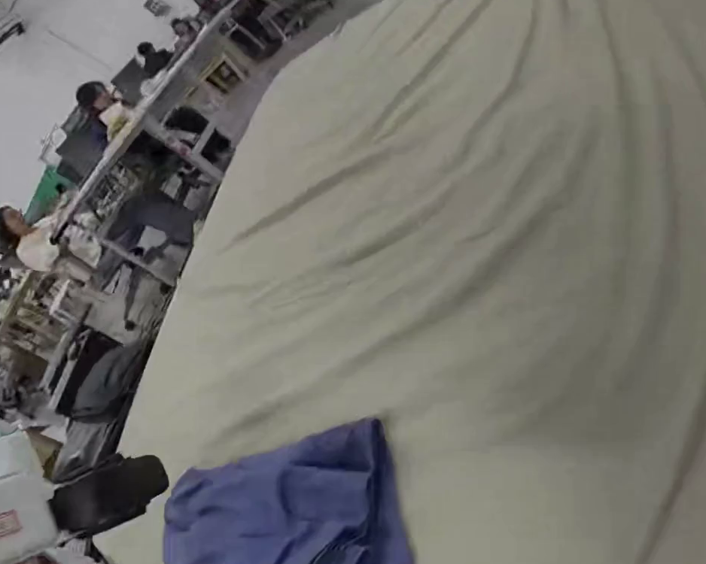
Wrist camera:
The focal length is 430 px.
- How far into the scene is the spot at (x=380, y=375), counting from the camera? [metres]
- ~0.391 metres
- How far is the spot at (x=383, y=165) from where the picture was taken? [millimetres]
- ~596 millimetres
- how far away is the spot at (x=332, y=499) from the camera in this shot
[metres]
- ~0.318 metres
